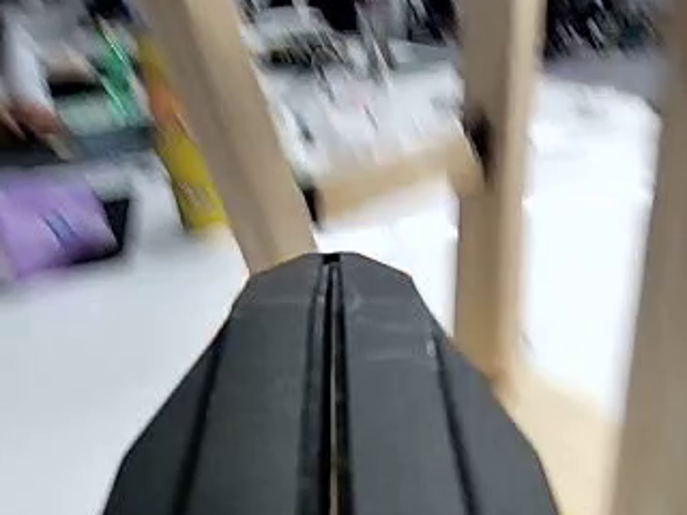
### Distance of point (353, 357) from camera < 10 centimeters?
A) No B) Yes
B) Yes

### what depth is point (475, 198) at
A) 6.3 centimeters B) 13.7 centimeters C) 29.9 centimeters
C) 29.9 centimeters

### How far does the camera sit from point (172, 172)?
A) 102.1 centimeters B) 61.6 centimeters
B) 61.6 centimeters

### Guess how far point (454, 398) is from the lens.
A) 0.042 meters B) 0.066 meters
B) 0.066 meters

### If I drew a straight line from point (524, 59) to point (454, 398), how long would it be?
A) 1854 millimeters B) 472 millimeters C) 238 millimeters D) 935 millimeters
C) 238 millimeters

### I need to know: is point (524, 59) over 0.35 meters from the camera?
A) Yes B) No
B) No

